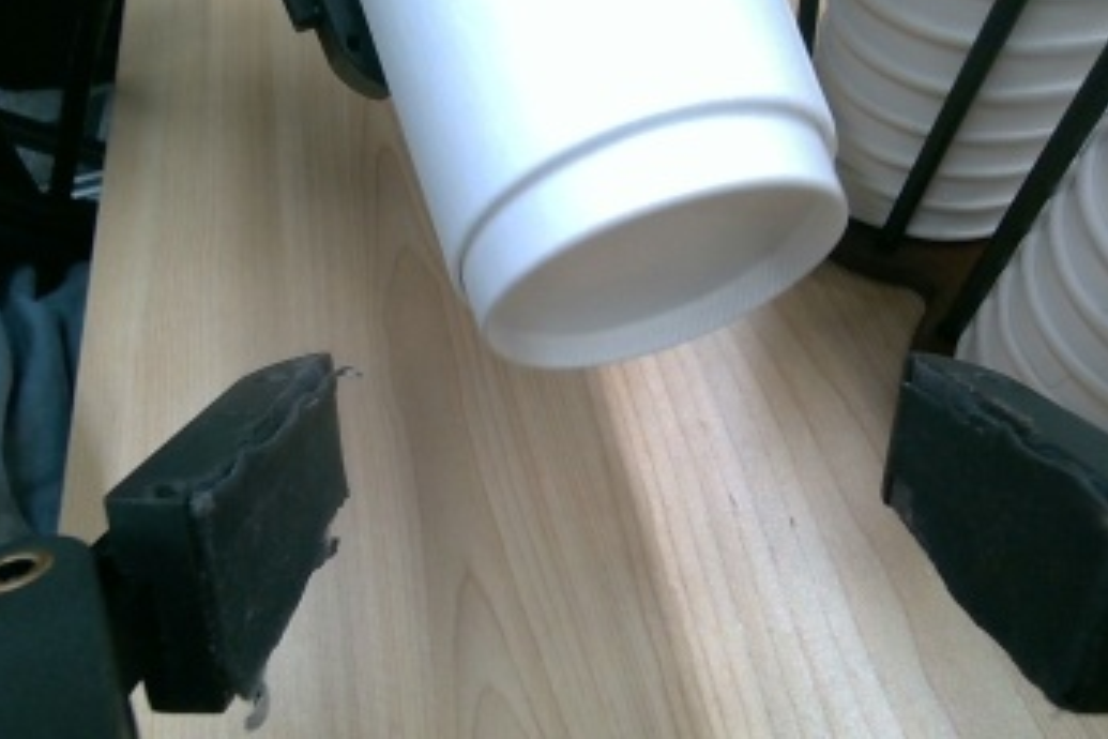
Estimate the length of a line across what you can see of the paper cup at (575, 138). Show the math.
Physical size ≈ 5.7 cm
Edges: (424, 186), (807, 65)
Apparent size = √((807 - 424)² + (186 - 65)²) = 402 px
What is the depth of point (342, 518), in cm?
21.5
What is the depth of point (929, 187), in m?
0.21
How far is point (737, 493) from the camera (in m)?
0.21
